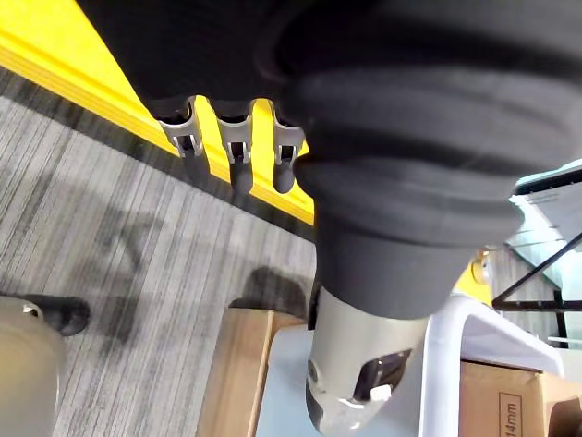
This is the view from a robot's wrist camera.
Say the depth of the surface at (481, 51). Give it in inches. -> About 1.7 in from the camera.
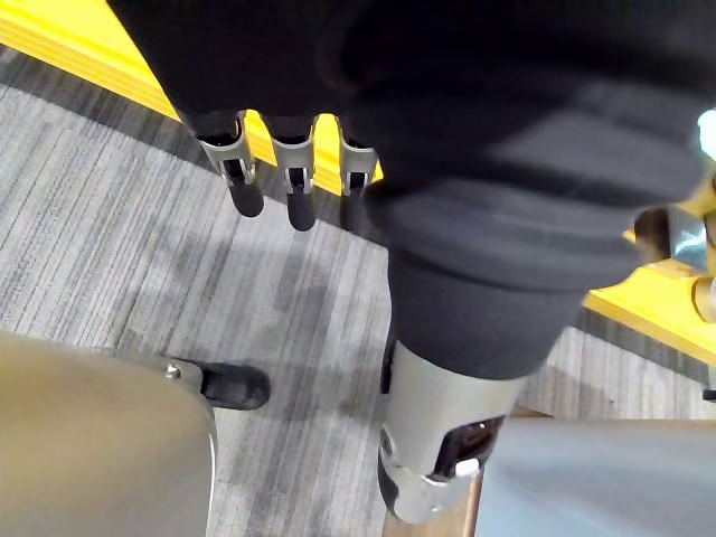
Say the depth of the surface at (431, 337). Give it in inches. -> About 2.8 in from the camera.
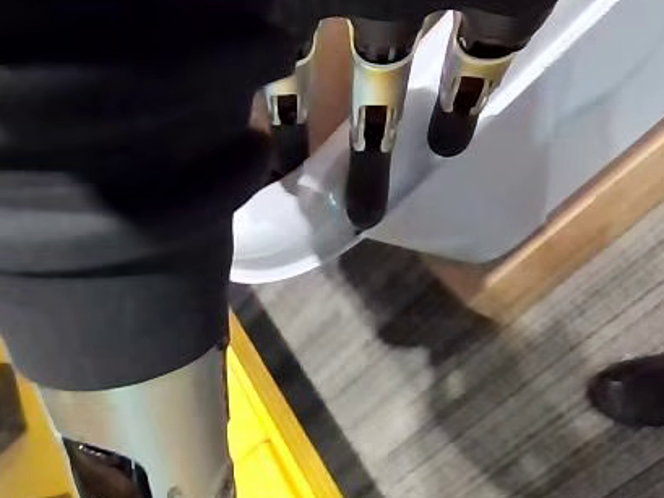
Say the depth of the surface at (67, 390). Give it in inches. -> About 2.4 in from the camera.
